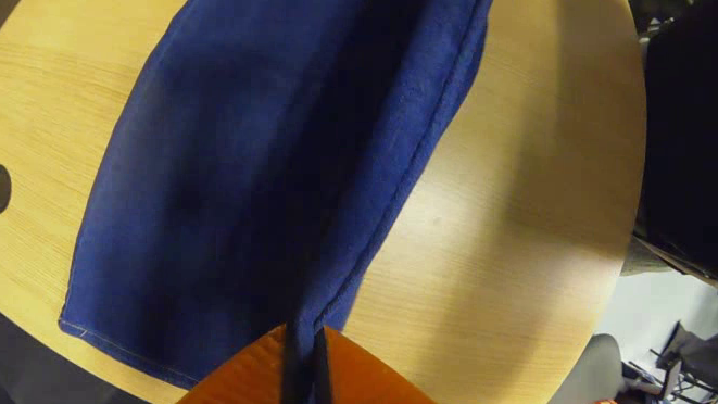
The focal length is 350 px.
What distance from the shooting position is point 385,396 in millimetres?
87

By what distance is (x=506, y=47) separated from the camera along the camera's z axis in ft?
0.652

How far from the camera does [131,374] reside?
180 millimetres

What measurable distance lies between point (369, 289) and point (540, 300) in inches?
4.71

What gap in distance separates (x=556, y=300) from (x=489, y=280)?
0.062 metres

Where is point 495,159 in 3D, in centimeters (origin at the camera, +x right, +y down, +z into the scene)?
(8.5, -2.8, 20.0)

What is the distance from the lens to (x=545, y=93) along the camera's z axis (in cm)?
20.1

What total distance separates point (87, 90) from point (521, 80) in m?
0.297

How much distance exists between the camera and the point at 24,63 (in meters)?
0.166

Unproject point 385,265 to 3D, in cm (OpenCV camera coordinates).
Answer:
(1.6, 4.2, 19.8)

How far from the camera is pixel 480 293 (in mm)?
202

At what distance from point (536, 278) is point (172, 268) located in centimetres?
22.5

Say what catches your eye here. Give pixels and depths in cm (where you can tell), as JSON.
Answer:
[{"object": "desk", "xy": [542, 226], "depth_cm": 20.4}, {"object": "jeans", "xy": [281, 105]}]

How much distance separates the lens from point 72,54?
0.563ft

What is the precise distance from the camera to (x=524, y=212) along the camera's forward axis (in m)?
0.202
